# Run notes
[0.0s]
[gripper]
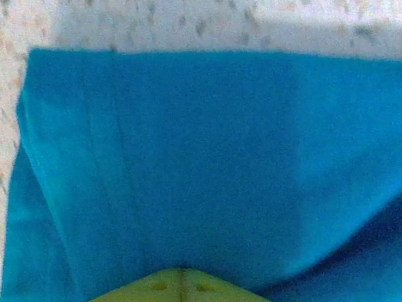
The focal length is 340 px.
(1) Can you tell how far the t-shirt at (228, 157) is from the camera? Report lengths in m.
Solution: 0.088
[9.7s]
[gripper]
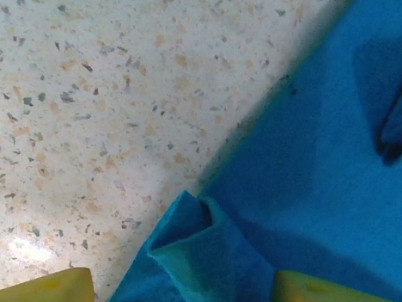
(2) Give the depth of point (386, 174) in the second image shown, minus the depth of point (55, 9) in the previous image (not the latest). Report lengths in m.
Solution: 0.025
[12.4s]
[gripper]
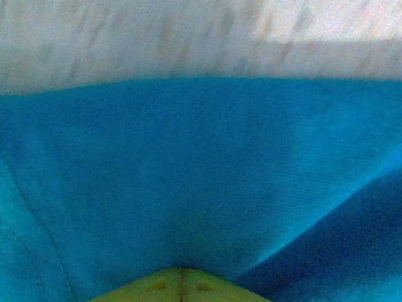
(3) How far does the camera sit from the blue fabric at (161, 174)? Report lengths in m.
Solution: 0.080
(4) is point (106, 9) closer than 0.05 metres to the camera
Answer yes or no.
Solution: No
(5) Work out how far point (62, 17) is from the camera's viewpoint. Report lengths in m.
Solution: 0.071
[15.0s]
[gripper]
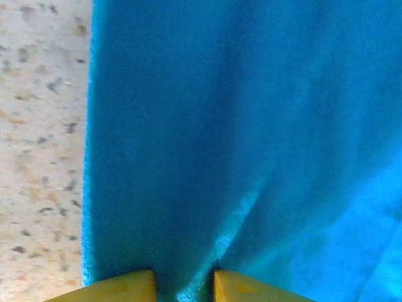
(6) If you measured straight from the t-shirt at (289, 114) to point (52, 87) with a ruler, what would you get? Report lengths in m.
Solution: 0.057
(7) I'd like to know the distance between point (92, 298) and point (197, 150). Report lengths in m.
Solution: 0.042
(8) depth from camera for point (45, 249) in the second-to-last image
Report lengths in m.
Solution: 0.085
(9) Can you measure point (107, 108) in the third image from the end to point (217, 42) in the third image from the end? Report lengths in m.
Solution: 0.039
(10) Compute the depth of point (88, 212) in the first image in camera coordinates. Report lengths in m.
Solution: 0.089
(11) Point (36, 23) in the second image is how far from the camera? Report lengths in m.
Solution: 0.097
